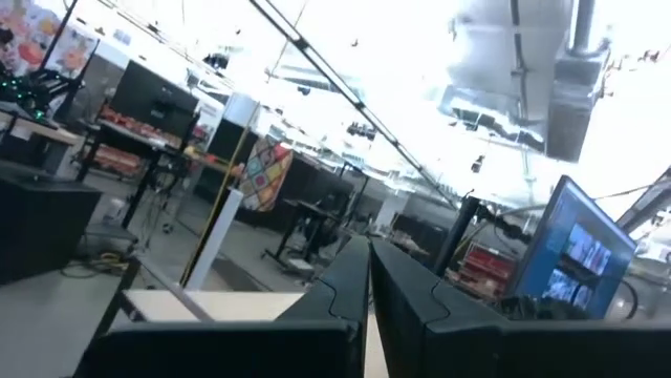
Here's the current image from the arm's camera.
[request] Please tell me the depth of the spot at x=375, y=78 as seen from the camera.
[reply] About 4103 millimeters.
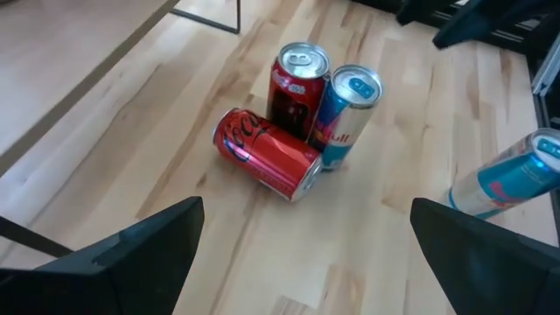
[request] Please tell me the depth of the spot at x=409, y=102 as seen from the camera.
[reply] About 452 millimeters.
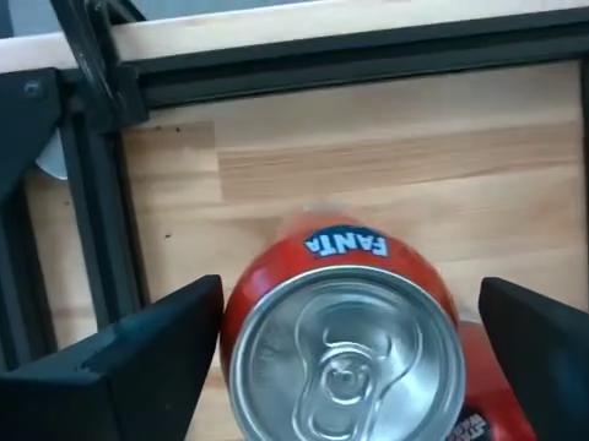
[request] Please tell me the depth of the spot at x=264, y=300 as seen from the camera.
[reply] About 88 millimeters.
